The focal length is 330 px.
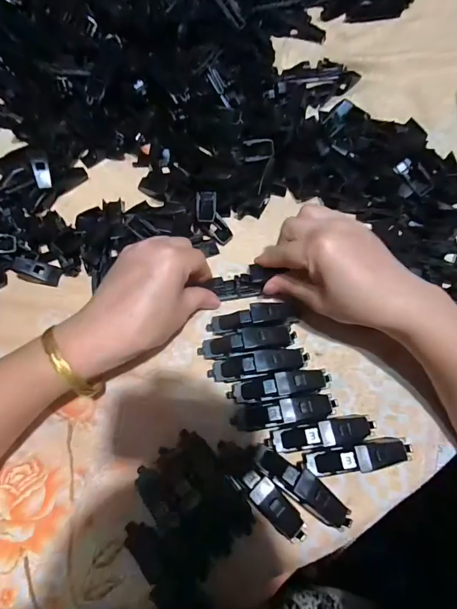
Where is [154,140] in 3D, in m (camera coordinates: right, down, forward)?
(-0.081, -0.179, 0.363)

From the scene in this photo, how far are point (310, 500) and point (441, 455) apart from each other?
4.49 inches

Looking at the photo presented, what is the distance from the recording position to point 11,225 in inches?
12.99

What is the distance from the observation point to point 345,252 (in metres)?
0.226

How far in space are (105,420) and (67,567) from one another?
0.097 m

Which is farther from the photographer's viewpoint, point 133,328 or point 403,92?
point 403,92

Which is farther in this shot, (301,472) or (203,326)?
(203,326)

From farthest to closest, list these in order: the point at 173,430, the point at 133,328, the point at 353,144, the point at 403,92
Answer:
the point at 403,92
the point at 353,144
the point at 173,430
the point at 133,328

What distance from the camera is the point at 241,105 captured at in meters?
0.346

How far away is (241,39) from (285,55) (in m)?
0.061

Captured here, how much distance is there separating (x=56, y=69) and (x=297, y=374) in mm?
416

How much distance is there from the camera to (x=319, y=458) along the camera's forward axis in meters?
0.250

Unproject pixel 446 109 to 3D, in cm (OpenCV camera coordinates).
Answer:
(24.9, -22.4, 38.0)

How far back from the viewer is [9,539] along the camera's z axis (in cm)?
23.5

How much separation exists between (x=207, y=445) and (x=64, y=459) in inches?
4.41

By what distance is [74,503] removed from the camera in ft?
0.809

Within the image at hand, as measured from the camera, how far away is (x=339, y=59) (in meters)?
0.407

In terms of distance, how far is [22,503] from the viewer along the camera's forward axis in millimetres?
247

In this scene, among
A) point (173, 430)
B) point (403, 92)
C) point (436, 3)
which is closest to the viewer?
point (173, 430)

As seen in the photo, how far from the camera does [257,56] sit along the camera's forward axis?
15.68 inches

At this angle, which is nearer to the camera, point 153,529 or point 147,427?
point 153,529

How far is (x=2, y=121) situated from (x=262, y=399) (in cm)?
43.8

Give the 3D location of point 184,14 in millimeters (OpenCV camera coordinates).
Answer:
(-52, -339, 388)
